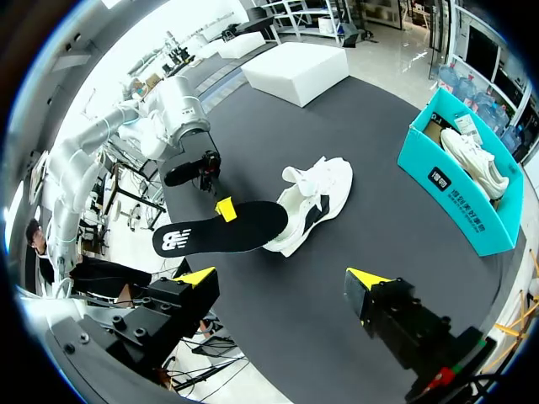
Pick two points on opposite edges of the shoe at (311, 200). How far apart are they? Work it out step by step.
Actual span ≈ 21.4 cm
Edge pixels: (300, 245), (322, 157)
Span in the image = √((322 - 300)² + (245 - 157)²) = 91 px
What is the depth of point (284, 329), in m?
0.370
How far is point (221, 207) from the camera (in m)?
0.289
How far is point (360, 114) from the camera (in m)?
0.500
